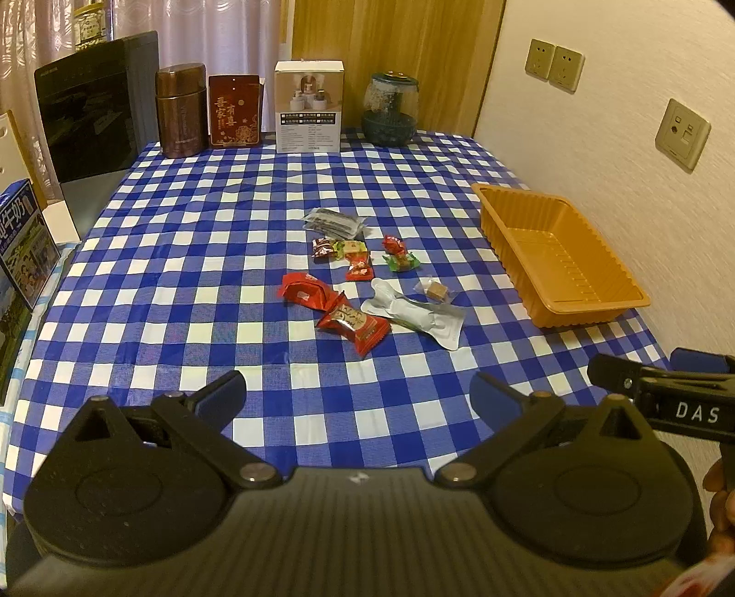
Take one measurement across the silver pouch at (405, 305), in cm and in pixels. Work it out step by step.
Physical span ~ 11.0 cm
Edges: (373, 290), (460, 330)
Span in pixels = sqrt((460 - 373)**2 + (330 - 290)**2) = 96 px
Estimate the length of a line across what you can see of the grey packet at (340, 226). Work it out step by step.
Physical span ~ 10.0 cm
Edges: (304, 216), (370, 234)
Span in pixels = sqrt((370 - 304)**2 + (234 - 216)**2) = 68 px
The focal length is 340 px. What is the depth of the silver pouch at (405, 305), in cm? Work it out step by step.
Depth = focal length * physical span / span in pixels = 340 * 11.0 / 96 = 39.0 cm
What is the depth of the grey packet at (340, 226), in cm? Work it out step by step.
Depth = focal length * physical span / span in pixels = 340 * 10.0 / 68 = 50.0 cm
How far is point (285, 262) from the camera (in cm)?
43.9
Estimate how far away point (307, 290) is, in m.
0.382
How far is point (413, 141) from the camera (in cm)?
78.4
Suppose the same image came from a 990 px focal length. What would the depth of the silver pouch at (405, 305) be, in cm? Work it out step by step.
Depth = focal length * physical span / span in pixels = 990 * 11.0 / 96 = 113.4 cm
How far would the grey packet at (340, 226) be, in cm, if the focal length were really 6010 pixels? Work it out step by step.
Depth = focal length * physical span / span in pixels = 6010 * 10.0 / 68 = 883.8 cm
